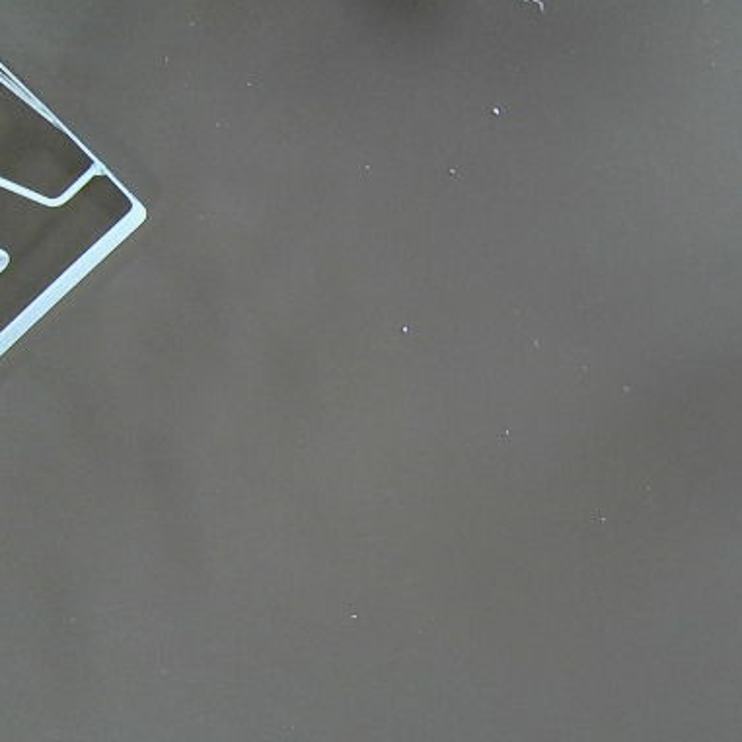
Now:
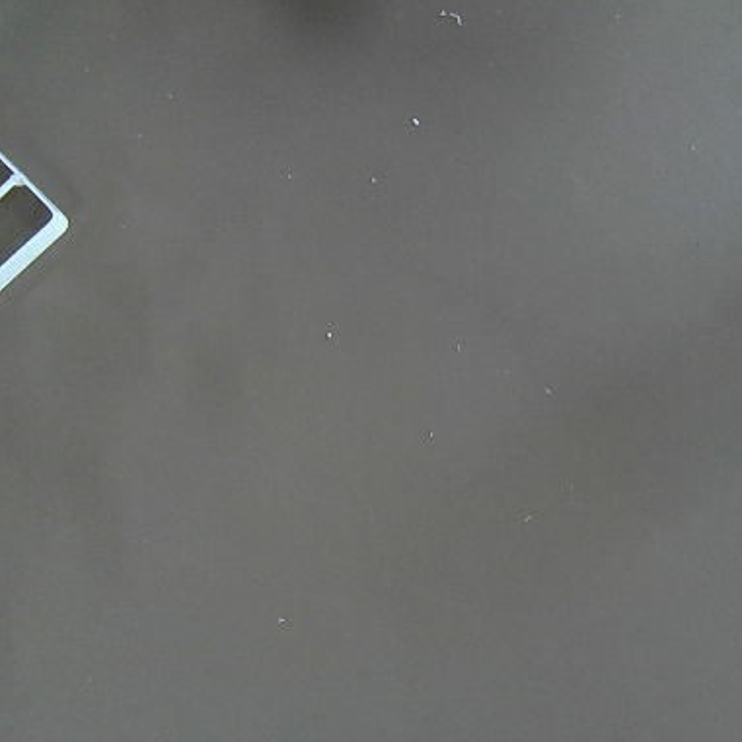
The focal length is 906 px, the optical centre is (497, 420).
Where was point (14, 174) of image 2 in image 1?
[94, 163]
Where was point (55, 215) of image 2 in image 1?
[134, 205]
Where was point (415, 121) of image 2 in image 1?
[496, 111]
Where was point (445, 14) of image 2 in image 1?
[527, 0]
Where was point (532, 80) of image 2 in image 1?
[616, 68]
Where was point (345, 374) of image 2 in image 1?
[421, 369]
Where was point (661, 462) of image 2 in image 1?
out of view
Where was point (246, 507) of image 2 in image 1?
[320, 501]
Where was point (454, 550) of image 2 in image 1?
[529, 549]
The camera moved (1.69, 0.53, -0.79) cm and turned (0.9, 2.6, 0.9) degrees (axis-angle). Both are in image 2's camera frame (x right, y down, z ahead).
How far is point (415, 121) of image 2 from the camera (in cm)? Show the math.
Match in image 1: (496, 111)
Lens distortion: small
Without the rotation = (496, 111) rotated by (-0.9, -2.6, -0.9) degrees = (450, 127)
Parallax in x = 450 − 415 = 35 px
Pixels from centre = 450 − 497 = -47 px
Depth = (focal length × move right − pixels from centre × move ahead) ÷ parallax = (906 × 1.69 − (-47) × (-0.79)) ÷ 35 = (1531.14 − 37.13) ÷ 35 = 1494.01 ÷ 35 = 42.7 cm
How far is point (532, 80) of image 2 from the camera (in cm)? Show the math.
Match in image 1: (616, 68)
Lens distortion: small
Without the rotation = (616, 68) rotated by (-0.9, -2.6, -0.9) degrees = (568, 84)
Parallax in x = 568 − 532 = 36 px
Pixels from centre = 568 − 497 = 71 px
Depth = (focal length × move right − pixels from centre × move ahead) ÷ parallax = (906 × 1.69 − 71 × (-0.79)) ÷ 36 = (1531.14 − (-56.09)) ÷ 36 = 1587.23 ÷ 36 = 44.1 cm
